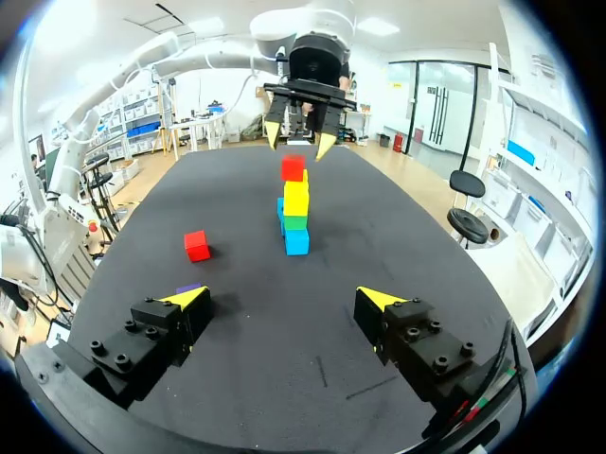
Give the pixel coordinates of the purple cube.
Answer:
(188, 287)

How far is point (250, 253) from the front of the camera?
0.927ft

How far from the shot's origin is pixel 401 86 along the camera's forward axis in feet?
10.940

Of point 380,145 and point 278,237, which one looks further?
point 380,145

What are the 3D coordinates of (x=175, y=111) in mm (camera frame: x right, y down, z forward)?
(-2454, -2345, 3318)

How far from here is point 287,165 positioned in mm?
262

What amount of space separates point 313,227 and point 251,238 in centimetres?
10.6

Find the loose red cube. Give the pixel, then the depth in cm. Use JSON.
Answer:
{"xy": [196, 245], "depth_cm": 24.6}

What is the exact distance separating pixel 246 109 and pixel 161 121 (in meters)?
1.890

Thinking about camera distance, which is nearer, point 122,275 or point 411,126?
point 122,275

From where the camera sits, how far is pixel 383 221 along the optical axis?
0.357 metres

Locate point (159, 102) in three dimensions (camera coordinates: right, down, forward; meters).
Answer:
(-2.712, -2.450, 2.968)

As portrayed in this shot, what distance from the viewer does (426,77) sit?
2589 mm

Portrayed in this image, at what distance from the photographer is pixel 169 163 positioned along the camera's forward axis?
290.8 centimetres

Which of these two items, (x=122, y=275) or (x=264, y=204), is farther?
(x=264, y=204)

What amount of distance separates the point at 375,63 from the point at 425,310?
5340 mm

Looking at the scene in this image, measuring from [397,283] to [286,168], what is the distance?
0.723 feet

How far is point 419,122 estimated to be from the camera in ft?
10.725

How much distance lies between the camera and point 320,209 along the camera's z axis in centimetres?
38.4
